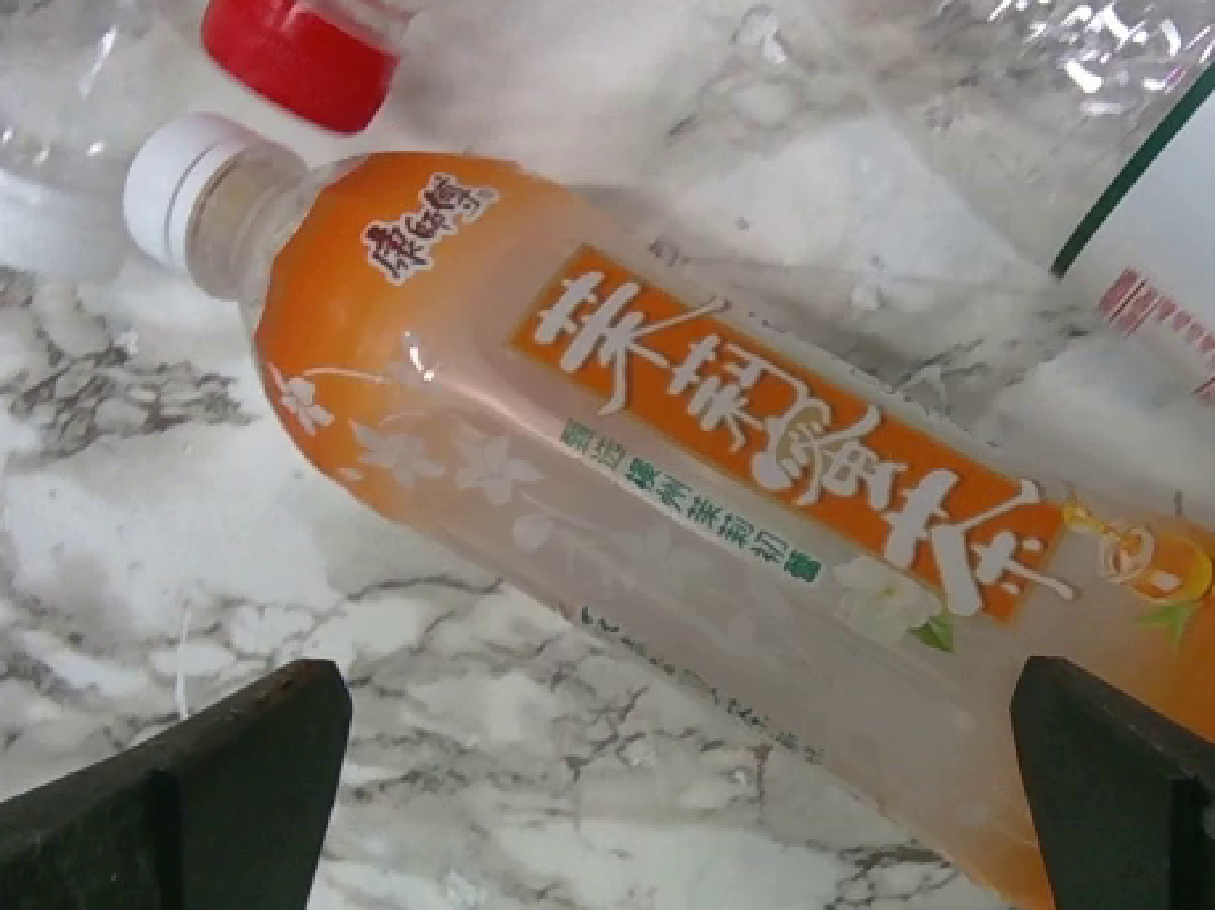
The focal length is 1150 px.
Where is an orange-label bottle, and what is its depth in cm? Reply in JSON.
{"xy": [758, 517], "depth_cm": 15.9}
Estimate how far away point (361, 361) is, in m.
0.171
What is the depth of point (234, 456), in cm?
26.0
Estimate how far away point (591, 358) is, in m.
0.166
